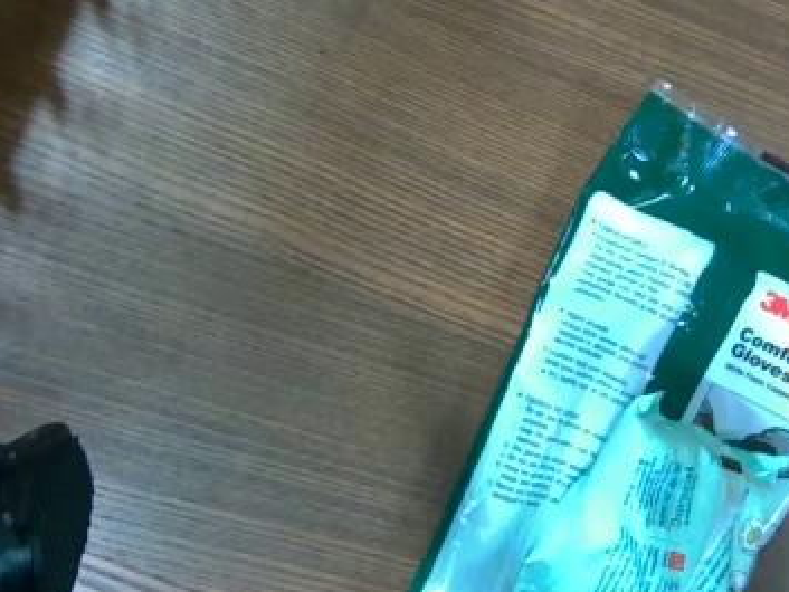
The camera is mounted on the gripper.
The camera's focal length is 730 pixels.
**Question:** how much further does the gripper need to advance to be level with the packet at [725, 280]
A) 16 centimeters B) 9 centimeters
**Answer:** A

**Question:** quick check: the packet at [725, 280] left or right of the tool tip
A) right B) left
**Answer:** A

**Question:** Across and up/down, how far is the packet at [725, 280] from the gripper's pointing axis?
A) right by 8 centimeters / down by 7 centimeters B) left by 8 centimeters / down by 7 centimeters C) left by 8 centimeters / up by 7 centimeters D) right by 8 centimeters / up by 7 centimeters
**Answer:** A

